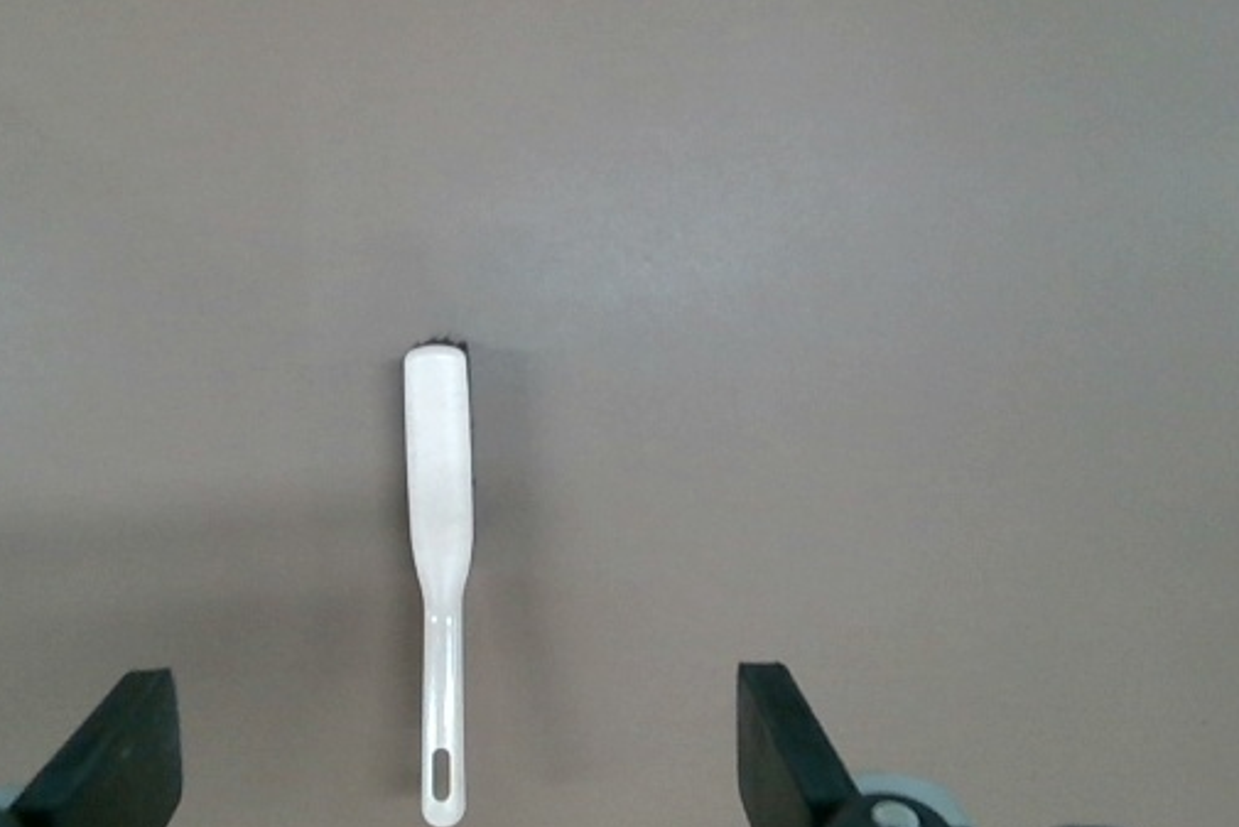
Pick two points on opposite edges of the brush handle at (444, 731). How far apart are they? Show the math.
Real size ~ 12.0 cm
Edge pixels: (444, 609), (444, 825)
Apparent size = 825 - 609 = 216 px
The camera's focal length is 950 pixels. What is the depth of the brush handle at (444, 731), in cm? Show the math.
Depth = focal length * real size / apparent size = 950 * 12.0 / 216 = 52.8 cm
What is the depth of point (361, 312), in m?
0.62
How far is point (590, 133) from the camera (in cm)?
62.2
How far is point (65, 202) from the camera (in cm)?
62.1
